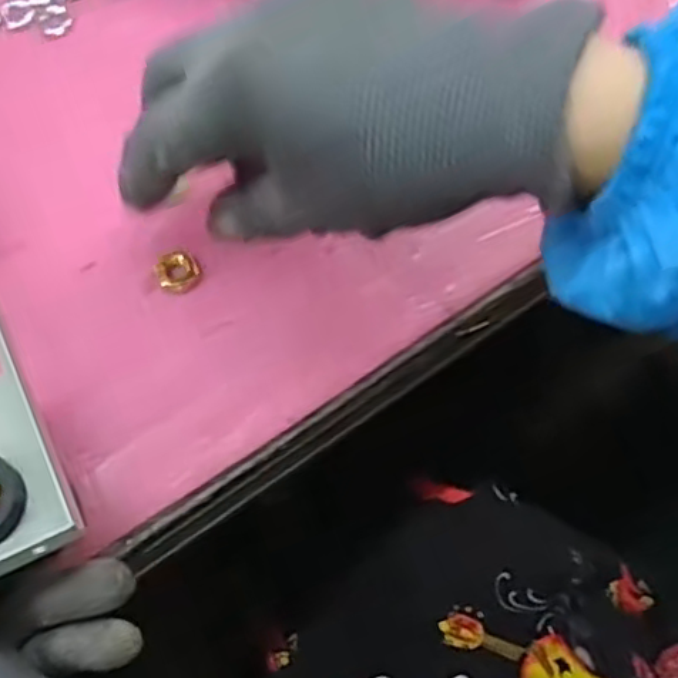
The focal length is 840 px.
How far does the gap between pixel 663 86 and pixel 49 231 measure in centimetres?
23.2

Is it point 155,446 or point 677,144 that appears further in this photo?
point 155,446

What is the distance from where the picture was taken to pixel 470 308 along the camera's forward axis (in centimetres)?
35.7

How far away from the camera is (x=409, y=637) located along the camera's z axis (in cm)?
48.1

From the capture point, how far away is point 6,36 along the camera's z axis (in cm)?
38.0

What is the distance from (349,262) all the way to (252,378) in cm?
6.4

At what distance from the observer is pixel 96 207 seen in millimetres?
355

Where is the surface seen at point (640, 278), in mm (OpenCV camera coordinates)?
(81, -15, 242)

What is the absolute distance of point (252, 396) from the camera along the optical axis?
1.092 ft

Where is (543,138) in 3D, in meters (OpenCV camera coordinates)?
(0.052, -0.051, 0.233)

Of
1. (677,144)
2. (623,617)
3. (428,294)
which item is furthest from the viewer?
(623,617)

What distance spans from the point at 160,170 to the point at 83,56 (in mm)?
137

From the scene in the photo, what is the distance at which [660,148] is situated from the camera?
0.234 metres

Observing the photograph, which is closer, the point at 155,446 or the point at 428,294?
the point at 155,446

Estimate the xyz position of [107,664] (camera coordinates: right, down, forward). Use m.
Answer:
(-0.079, 0.111, 0.268)

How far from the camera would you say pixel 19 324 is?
1.066 feet

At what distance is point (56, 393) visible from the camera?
0.313 meters

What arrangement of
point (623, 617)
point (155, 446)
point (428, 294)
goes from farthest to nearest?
1. point (623, 617)
2. point (428, 294)
3. point (155, 446)

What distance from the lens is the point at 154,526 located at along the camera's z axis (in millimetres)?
314

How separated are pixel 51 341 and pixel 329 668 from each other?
0.288m

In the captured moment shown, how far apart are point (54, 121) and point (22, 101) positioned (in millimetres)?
18

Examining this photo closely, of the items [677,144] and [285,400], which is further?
[285,400]
